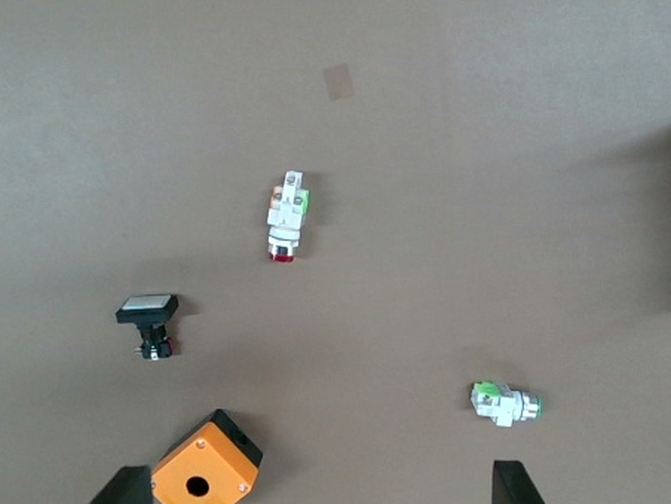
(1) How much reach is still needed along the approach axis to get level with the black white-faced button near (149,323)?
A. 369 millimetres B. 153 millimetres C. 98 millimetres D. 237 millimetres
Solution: A
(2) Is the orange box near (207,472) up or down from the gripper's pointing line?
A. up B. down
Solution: B
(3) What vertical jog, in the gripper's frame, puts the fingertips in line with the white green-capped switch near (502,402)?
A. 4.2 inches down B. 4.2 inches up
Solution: A
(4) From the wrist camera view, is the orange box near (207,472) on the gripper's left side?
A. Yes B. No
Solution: A
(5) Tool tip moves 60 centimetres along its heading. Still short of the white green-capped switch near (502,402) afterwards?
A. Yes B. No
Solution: B
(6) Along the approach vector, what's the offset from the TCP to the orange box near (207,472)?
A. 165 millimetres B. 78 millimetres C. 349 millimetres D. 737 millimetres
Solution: C
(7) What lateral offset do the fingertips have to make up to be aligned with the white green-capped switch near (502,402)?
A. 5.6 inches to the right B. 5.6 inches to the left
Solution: A
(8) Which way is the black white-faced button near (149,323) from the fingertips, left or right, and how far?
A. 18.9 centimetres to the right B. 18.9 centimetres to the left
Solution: B
